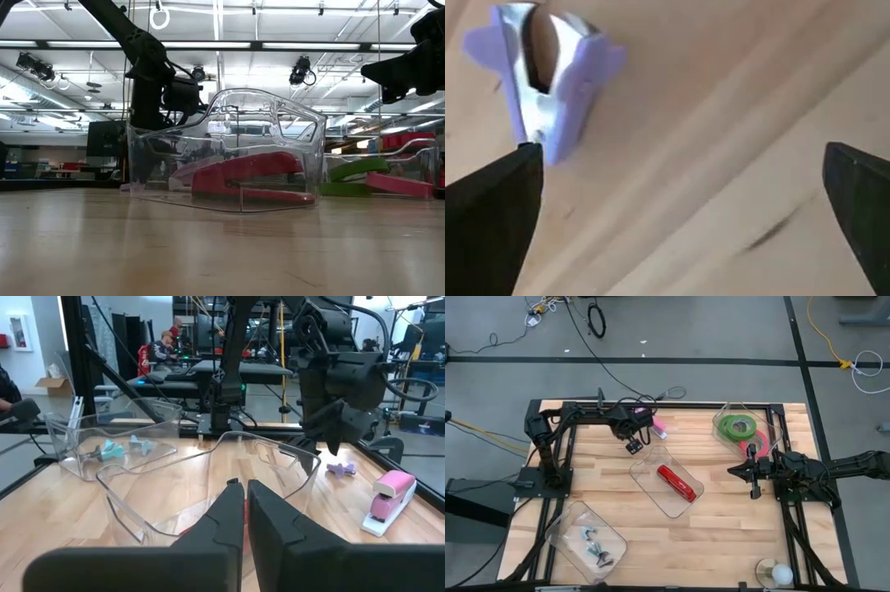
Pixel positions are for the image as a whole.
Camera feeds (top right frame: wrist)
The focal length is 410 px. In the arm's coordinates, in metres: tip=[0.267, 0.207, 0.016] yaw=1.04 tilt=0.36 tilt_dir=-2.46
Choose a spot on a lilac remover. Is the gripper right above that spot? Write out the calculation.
Lilac remover: at (544, 87)
Going straight down, the gripper lands at: (710, 134)
Gap right in the picture ≈ -0.055 m
Gap up in the picture ≈ 0.014 m
Picture right, in the arm's axes = (cos(yaw), sin(yaw)) = (cos(1.04), sin(1.04)) = (0.506, 0.862)
Picture up, in the arm's axes = (-sin(yaw), cos(yaw)) = (-0.862, 0.506)
Move = gap right · picture right + gap up · picture up = -0.055 · (0.506, 0.862) + 0.014 · (-0.862, 0.506) = (-0.040, -0.040) m
Goal = tip + move = (0.267, 0.207) + (-0.040, -0.040) = (0.227, 0.167) m
Distance to move = √((-0.040)² + (-0.040)²) = 0.057 m
Lined up (within 0.02 m)? 0.057 ≥ 0.02, so no
